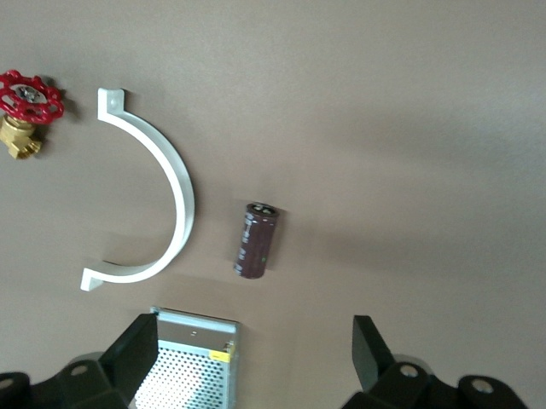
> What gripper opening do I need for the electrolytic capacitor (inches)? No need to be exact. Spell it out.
One inch
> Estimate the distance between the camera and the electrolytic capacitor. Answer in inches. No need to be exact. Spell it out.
Eleven inches
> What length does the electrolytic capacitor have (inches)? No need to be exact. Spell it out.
Three inches
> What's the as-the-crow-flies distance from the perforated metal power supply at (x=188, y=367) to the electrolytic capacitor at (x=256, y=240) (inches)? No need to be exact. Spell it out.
Six inches
